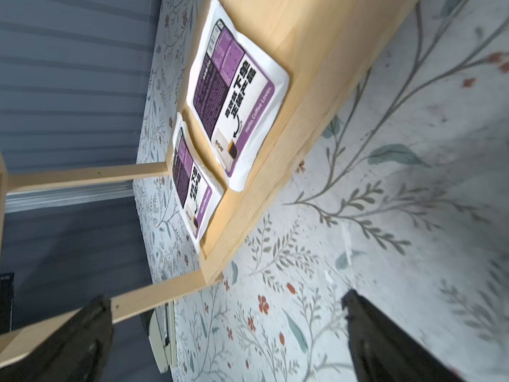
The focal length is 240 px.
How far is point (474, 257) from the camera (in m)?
0.103
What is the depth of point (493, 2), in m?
0.094
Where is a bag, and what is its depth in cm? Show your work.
Location: (197, 188)
Edge pixels: (180, 113), (207, 225)
Size in the image = √((207 − 180)² + (225 − 113)²) = 115 px
True size ≈ 13.3 cm
Distance from the camera = focal length × true size / size in the image = 240 × 13.3 / 115 = 27.8 cm
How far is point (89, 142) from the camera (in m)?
0.636
